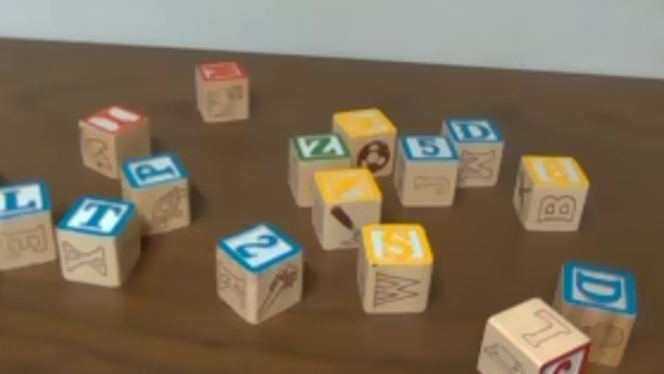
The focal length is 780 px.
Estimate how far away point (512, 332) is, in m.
0.31
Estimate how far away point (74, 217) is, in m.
0.36
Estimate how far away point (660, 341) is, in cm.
35.3
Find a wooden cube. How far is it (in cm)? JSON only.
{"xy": [531, 363], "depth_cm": 30.0}
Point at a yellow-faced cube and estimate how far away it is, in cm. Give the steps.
Pixel: (553, 177)
Endpoints: (515, 192), (586, 192)
Span in pixels = 586 - 515 = 71 px
Real span ≈ 3.7 cm
Distance from the camera = focal length · real span / span in pixels = 780 · 3.7 / 71 = 40.6 cm
